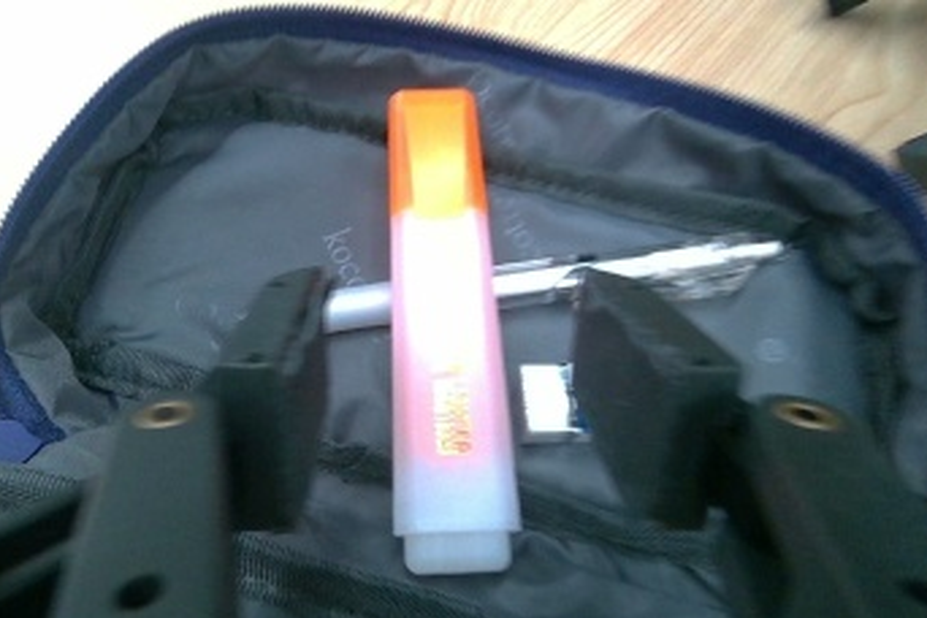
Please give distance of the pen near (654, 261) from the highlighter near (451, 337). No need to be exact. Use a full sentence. The estimated distance from the highlighter to the pen is 7 cm.
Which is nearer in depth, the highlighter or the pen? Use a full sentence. Between the highlighter and the pen, the one more in the foreground is the highlighter.
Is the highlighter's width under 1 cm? No
